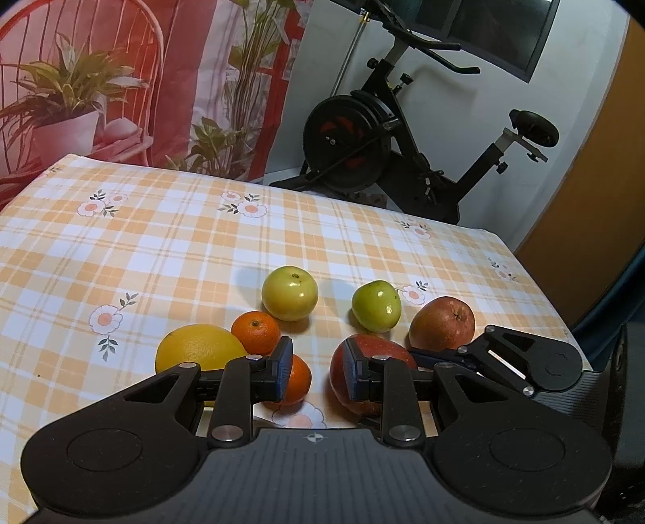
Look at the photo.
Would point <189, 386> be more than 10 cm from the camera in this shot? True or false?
false
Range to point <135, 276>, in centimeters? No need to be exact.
It's roughly 25 cm from the lens.
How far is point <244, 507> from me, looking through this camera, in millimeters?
39 mm.
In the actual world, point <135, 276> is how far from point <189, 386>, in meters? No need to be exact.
About 0.21 m apart.
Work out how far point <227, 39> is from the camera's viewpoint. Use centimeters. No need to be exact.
About 54 cm from the camera.
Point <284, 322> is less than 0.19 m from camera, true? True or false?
false
